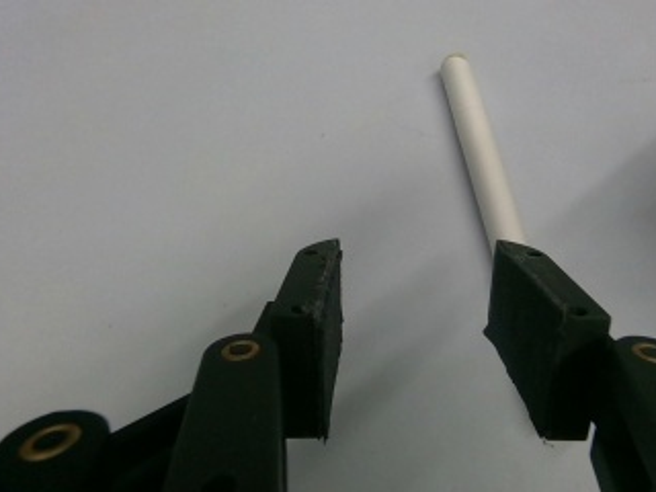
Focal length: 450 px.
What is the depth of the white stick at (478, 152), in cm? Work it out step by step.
Actual size: about 1.3 cm
Edges: (464, 157), (497, 147)
Size in the image = sqrt((497 - 464)^2 + (157 - 147)^2) = 34 px
Depth = focal length * actual size / size in the image = 450 * 1.3 / 34 = 17.2 cm
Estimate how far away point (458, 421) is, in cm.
14.3
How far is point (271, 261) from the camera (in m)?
0.158
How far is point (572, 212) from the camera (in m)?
0.174
